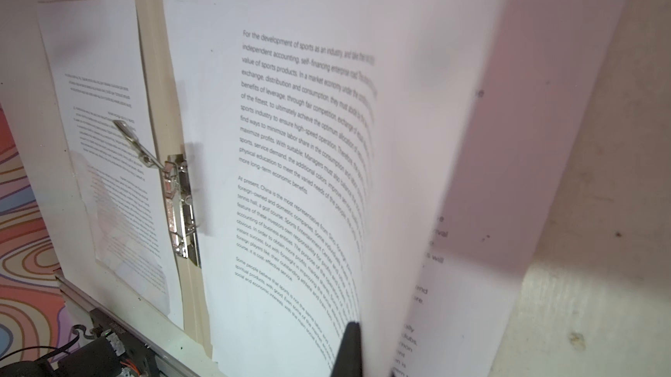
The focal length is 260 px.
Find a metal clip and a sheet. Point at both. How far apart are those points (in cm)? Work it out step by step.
Metal clip: pixel (174, 172), depth ≈ 21.8 cm
Sheet: pixel (89, 30), depth ≈ 23.6 cm
Gap across the image ≈ 15.2 cm
Depth gap = 23.6 − 21.8 = 1.8 cm
Distance = √(gap across the image² + depth gap²) = √(15.2² + 1.8²) = 15.3 cm
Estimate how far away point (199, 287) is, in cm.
25.0
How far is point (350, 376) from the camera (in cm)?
6.7
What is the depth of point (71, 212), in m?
0.394
